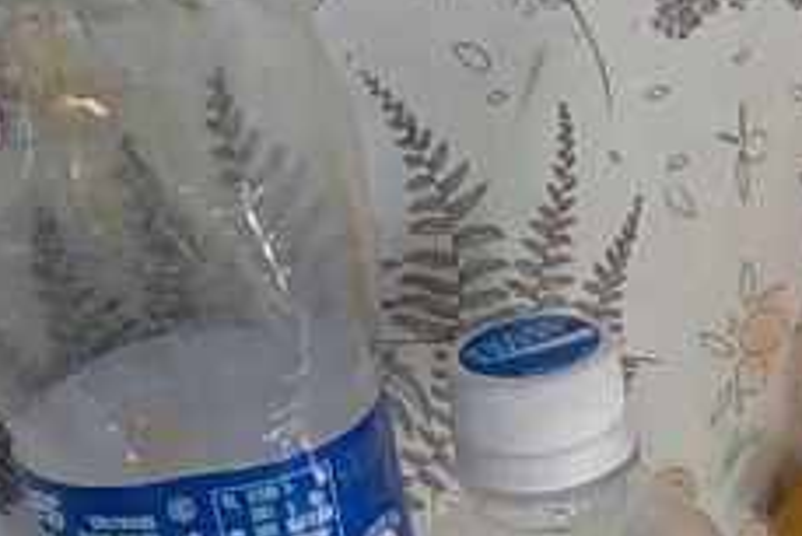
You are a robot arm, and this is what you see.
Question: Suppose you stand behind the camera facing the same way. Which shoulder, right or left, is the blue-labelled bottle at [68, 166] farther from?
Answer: Right.

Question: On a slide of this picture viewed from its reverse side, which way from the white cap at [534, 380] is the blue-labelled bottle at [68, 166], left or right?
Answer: Right.

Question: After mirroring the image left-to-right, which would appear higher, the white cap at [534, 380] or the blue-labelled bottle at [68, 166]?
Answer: The blue-labelled bottle.

